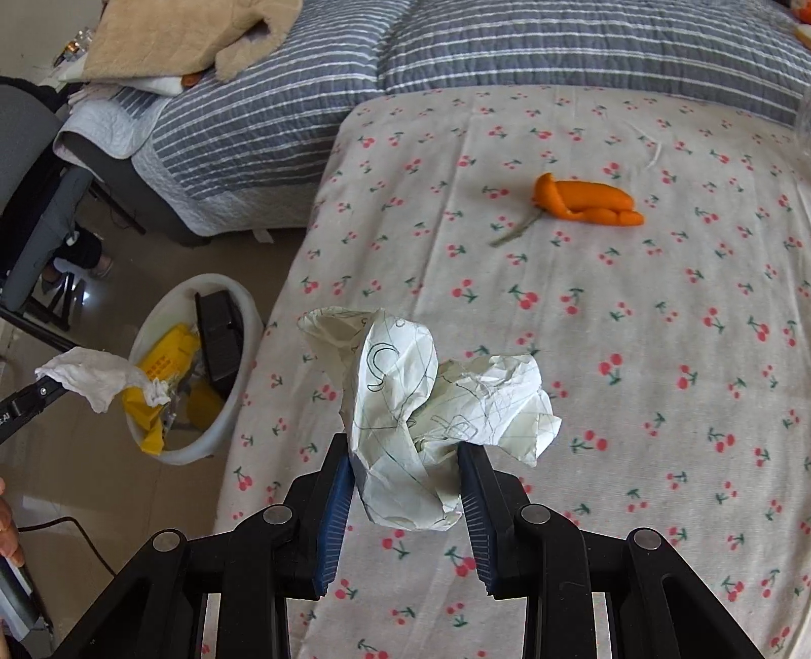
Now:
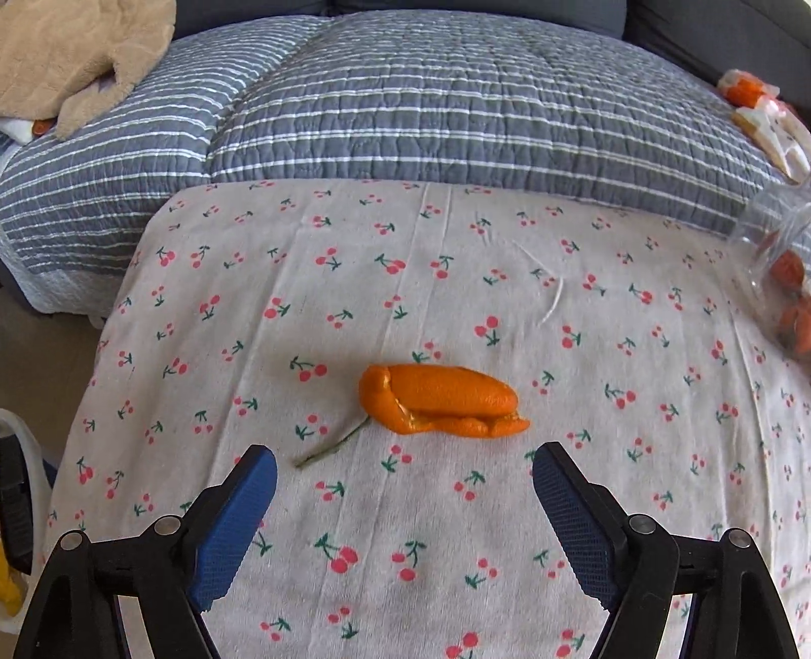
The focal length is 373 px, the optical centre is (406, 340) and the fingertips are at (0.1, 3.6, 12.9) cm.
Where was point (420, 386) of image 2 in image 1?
[572, 191]
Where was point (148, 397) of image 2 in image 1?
[370, 225]
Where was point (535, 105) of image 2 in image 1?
[626, 26]
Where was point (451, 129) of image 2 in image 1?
[568, 46]
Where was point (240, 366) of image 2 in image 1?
[446, 194]
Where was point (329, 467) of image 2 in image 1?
[516, 245]
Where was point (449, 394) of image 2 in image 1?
[591, 195]
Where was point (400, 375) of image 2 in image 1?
[559, 185]
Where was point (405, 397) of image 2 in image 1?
[563, 196]
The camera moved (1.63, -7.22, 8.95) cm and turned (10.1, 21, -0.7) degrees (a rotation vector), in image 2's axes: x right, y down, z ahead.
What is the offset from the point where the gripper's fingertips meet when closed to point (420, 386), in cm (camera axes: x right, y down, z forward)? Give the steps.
In image 1: (572, 191)
Lens distortion: too large to triangulate
Estimated depth: about 14.6 cm
Right of the camera = (x - centre x) * depth / focal length = (420 - 406) * 14.6 / 373 = 0.5 cm
Down from the camera = (y - centre y) * depth / focal length = (386 - 340) * 14.6 / 373 = 1.8 cm
From the fingertips = (right, down, depth) - fingertips = (0.5, 1.8, 14.6) - (0.1, 3.6, 12.9) = (0.4, -1.8, 1.7) cm
Between the fingers? no
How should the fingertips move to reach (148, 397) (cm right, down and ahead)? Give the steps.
In image 1: (370, 225)
Lens distortion: too large to triangulate
Estimated depth: about 16.3 cm
Right of the camera: about -13.8 cm
Down from the camera: about 3.1 cm
From the fingertips = (right, down, depth) - fingertips = (-13.8, 3.1, 16.3) - (0.1, 3.6, 12.9) = (-13.9, -0.5, 3.4) cm
Between the fingers? no
